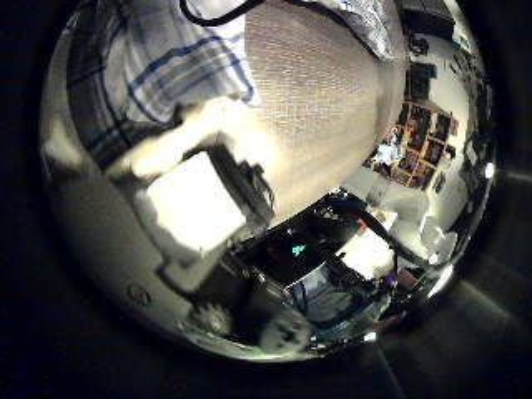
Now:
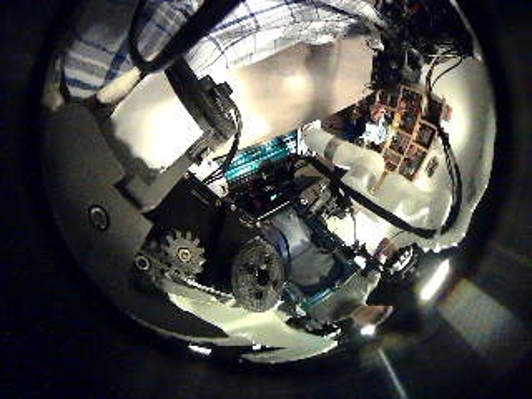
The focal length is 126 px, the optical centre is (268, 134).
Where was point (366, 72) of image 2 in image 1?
[400, 92]
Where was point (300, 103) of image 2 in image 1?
[362, 141]
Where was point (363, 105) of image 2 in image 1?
hidden
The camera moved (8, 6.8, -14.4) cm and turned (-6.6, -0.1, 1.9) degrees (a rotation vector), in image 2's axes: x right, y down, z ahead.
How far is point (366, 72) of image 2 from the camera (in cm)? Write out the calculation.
In image 1: (400, 92)
Lens distortion: too large to triangulate
Depth ~ 47.2 cm
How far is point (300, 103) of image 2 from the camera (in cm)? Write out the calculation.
In image 1: (362, 141)
Lens distortion: too large to triangulate
Depth ~ 33.4 cm
